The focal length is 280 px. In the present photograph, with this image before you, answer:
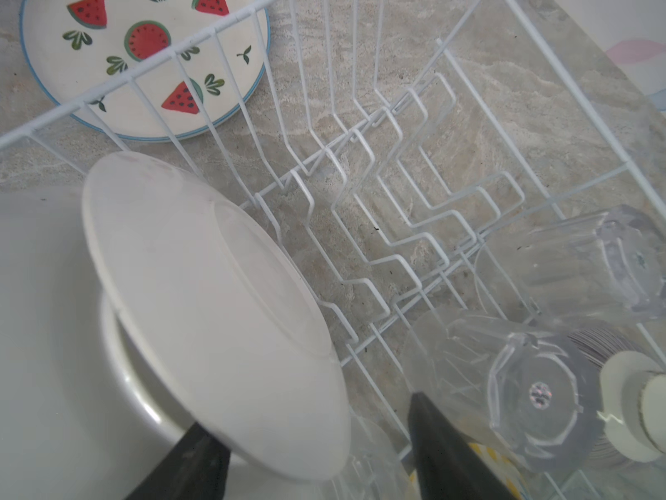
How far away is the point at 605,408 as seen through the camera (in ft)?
0.648

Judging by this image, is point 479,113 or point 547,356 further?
point 479,113

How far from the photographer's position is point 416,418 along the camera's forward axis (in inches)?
3.49

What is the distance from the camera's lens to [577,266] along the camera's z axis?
0.585 ft

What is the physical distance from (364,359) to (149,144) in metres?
0.266

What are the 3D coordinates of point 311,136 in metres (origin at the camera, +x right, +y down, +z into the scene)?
(-0.023, -0.104, 0.274)

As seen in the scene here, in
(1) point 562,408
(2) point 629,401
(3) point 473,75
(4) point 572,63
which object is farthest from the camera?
(4) point 572,63

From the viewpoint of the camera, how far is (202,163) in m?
0.252

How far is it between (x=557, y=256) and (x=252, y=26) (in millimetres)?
316

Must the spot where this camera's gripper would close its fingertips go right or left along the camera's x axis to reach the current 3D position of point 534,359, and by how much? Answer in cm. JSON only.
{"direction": "right", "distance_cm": 11.4}

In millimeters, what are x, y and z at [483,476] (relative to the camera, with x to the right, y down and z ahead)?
(32, 46, 62)

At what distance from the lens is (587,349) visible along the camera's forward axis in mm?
224

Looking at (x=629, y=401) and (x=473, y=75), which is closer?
(x=629, y=401)

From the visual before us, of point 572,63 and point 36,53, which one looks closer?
point 36,53

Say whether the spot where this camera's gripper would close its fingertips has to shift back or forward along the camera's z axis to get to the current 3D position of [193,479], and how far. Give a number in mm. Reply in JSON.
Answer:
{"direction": "back", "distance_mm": 31}

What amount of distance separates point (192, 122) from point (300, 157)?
0.331 ft

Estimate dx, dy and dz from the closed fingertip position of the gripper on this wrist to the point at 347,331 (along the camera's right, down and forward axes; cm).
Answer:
(1.7, 1.8, 15.9)

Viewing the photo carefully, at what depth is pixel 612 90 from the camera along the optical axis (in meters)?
0.348

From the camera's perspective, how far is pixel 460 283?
0.279m

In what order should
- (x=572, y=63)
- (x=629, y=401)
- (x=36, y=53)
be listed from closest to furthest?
(x=629, y=401)
(x=36, y=53)
(x=572, y=63)

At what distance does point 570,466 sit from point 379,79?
317mm

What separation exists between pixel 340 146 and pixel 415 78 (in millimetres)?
114

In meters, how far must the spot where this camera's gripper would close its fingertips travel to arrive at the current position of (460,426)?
0.124

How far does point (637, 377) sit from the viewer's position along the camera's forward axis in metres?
0.207

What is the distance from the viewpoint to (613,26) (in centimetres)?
34.8

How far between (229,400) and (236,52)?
0.290 metres

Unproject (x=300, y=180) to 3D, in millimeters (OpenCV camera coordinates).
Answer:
(-32, -62, 265)
